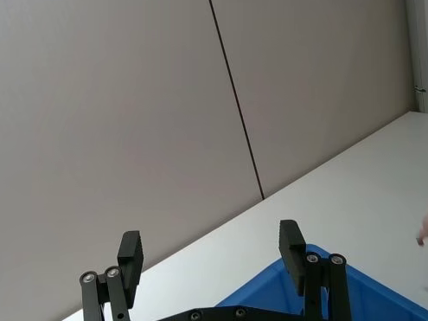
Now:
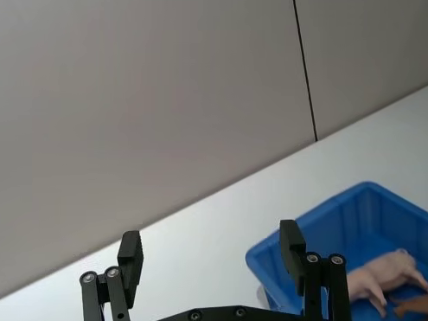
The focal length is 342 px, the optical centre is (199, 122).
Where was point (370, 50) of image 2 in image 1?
[303, 107]
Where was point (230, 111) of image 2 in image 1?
[166, 176]
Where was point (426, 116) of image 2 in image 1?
[364, 168]
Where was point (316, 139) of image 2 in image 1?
[263, 197]
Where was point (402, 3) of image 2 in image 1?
[327, 62]
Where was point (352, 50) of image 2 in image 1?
[286, 108]
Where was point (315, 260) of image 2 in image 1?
on the gripper
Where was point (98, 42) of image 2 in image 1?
[13, 111]
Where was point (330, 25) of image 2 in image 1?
[262, 85]
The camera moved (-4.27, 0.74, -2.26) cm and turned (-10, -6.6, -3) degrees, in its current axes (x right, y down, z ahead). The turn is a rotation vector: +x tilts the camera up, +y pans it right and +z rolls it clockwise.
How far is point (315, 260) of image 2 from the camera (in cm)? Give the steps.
Match in image 1: it moves with the camera, so can't triangulate
Depth by eye ≈ 15.6 cm
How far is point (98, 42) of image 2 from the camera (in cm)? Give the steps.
Match in image 1: (13, 111)
Lens distortion: small
Without the rotation = (13, 111) rotated by (10, 6.6, 3) degrees = (60, 44)
Parallax in x = 60 − 98 = -38 px
Pixels from centre = 60 − 199 = -139 px
Depth = (focal length × move right − pixels from centre × move ahead) / parallax = (342 × (-4.27) − (-139) × (-2.26)) / (-38) = (-1460.34 − 314.14) / (-38) = -1774.48 / (-38) = 46.7 cm
